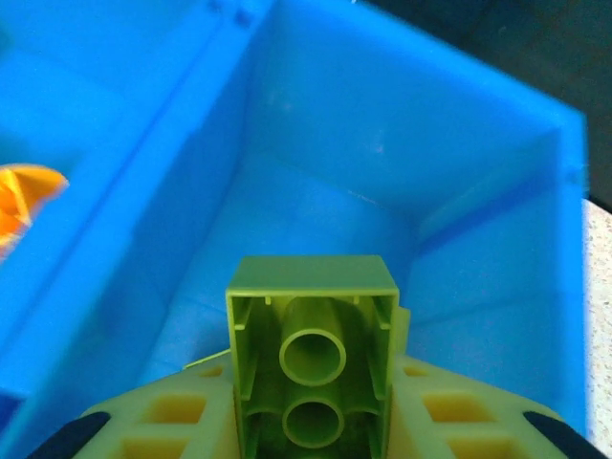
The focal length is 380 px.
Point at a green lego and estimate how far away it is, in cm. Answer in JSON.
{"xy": [319, 344], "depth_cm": 8.1}
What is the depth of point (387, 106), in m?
0.182
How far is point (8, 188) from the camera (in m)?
0.153
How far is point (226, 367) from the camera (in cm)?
8.2
